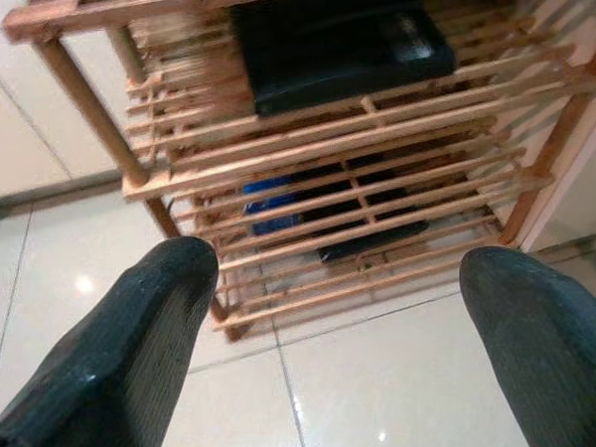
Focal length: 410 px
I need to know: is the point at (241, 171) over 100 cm from the camera? Return JSON.
=> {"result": false}
How far from the camera would you say the point at (251, 340) is? Report lengths in centimeters. Return JSON.
=> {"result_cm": 78.6}
Say which is more distant from the camera: the point at (178, 371) or the point at (273, 74). Return JSON.
=> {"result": "point at (273, 74)"}
